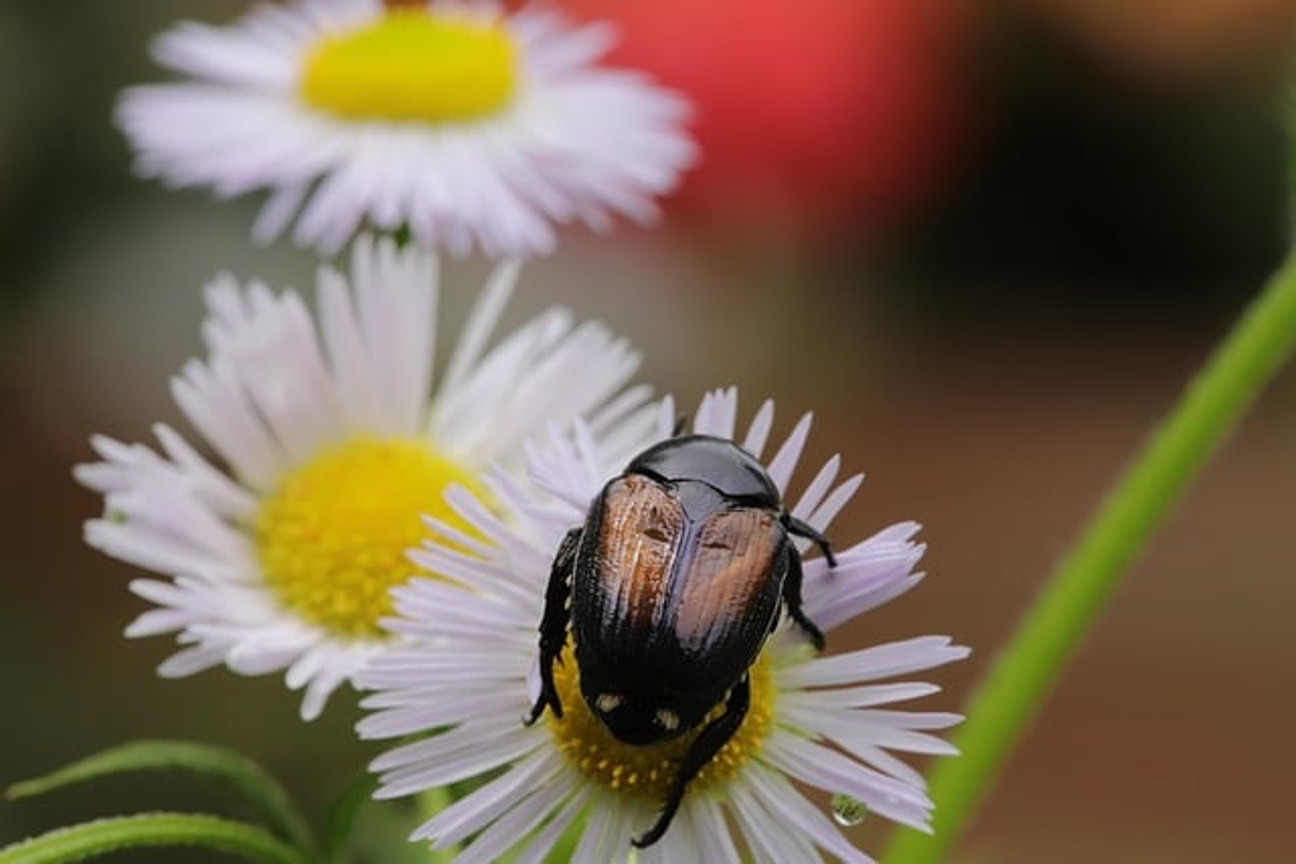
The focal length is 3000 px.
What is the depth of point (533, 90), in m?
0.158
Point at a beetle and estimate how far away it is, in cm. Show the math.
Location: (673, 597)
Endpoints: (636, 844), (721, 440)
Span in pixels = √((721 - 636)² + (844 - 440)²) = 413 px
Actual span ≈ 1.3 cm
Depth = focal length · actual span / span in pixels = 3000 · 1.3 / 413 = 9.4 cm
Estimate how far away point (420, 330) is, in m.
0.124
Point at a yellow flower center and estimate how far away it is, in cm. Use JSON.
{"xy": [351, 529], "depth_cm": 11.8}
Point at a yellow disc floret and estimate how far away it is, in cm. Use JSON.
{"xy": [653, 757], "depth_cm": 9.9}
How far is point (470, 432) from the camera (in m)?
0.122
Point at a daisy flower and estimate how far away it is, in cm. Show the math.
Location: (331, 460)
Endpoints: (128, 630), (561, 310)
Span in pixels = √((561 - 128)² + (630 - 310)²) = 538 px
Actual span ≈ 2.1 cm
Depth = focal length · actual span / span in pixels = 3000 · 2.1 / 538 = 11.7 cm
